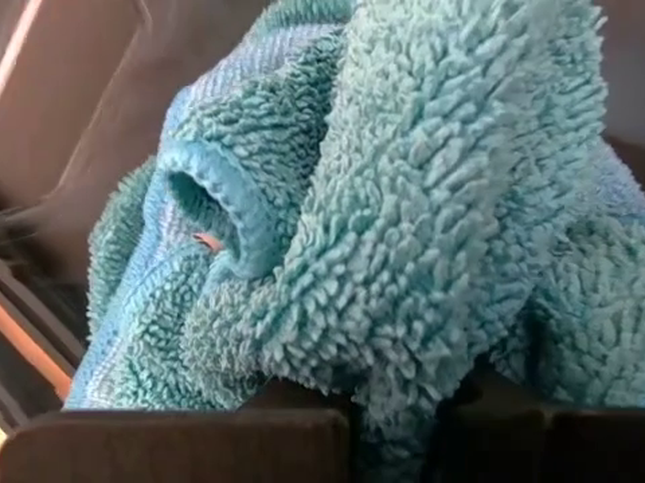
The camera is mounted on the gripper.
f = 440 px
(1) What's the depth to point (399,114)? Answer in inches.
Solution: roughly 2.4 in
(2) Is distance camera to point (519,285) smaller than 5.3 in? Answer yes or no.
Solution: yes
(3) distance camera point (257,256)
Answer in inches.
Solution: roughly 2.9 in
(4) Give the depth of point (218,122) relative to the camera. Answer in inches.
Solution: roughly 3.0 in
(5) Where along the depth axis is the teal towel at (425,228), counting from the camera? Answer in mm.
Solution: roughly 60 mm
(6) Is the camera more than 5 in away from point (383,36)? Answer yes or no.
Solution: no
